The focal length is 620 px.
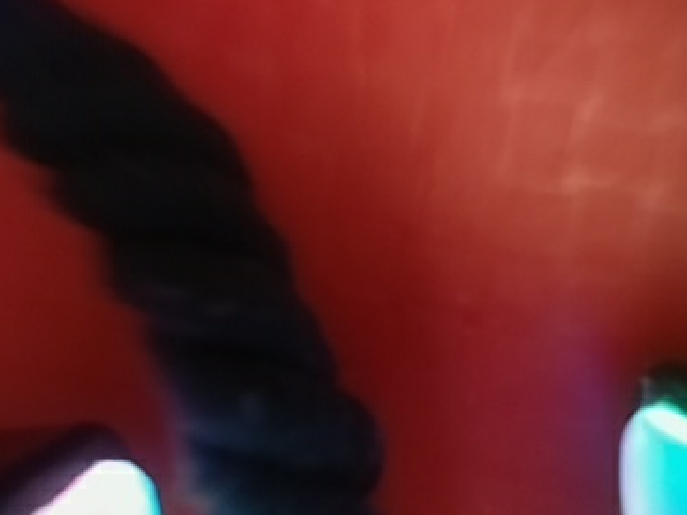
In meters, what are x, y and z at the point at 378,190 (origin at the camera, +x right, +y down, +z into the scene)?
(0.004, -0.007, 0.069)

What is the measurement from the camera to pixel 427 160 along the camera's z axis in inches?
2.68

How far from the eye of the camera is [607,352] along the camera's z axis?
0.07 metres

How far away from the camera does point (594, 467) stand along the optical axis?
69mm

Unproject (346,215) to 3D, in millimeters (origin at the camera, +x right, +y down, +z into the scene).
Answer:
(0, -5, 70)

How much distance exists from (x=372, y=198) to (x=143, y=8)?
3.4cm

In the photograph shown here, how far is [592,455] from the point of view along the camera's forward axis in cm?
6.9

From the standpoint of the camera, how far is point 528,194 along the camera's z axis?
0.219ft

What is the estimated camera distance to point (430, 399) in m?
0.07

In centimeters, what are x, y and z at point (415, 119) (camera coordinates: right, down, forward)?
(0.8, -1.5, 6.8)

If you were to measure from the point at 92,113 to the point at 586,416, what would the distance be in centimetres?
6.3

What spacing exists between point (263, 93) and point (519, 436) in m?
0.05

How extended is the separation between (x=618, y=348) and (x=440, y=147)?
1.18 inches

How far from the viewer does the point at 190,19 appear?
0.230ft

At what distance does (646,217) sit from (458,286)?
22mm

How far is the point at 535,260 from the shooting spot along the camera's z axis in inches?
2.65

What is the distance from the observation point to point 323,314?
0.07 meters

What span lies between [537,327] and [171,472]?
0.155ft
